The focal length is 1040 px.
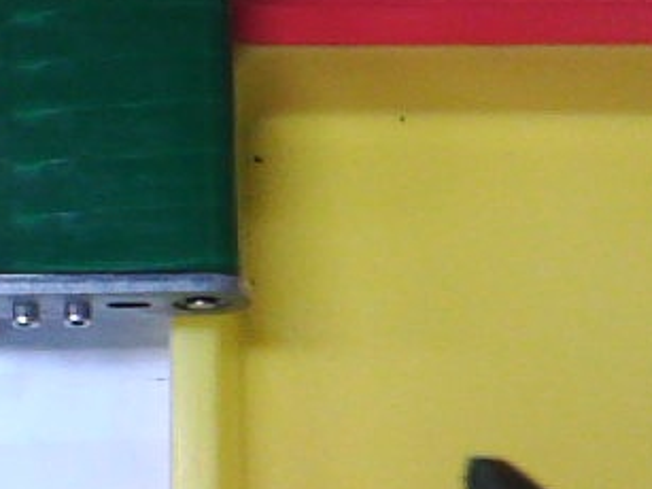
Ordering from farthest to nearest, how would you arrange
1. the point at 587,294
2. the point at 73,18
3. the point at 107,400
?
the point at 587,294 > the point at 107,400 > the point at 73,18

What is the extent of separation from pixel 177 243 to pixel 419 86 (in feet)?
0.392

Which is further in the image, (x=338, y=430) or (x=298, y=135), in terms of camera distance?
(x=298, y=135)

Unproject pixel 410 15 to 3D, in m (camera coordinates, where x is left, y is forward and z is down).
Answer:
(-0.026, 0.341, -0.072)

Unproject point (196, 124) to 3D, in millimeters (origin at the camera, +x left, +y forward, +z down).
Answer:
(35, 282, -33)

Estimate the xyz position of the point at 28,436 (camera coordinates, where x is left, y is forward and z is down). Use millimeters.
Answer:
(93, 320, 61)

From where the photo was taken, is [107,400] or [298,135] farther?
[298,135]

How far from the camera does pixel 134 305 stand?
27.9cm

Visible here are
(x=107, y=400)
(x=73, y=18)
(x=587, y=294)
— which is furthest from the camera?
(x=587, y=294)

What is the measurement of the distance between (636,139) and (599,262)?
0.046 meters

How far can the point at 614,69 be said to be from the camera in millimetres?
356

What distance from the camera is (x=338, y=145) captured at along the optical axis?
35.9 centimetres

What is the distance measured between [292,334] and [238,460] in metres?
0.044

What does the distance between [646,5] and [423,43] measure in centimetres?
9.5

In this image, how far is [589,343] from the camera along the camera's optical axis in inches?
13.76

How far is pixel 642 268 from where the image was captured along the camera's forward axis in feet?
1.179

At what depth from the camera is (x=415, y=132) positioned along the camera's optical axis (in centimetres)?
36.3

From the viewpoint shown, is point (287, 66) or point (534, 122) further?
point (534, 122)

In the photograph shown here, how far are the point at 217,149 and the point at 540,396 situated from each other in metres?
0.136

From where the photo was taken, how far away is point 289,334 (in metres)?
0.338

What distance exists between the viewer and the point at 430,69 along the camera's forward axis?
0.347 meters

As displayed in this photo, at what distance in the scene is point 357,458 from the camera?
330mm

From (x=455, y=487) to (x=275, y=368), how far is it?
0.218 ft
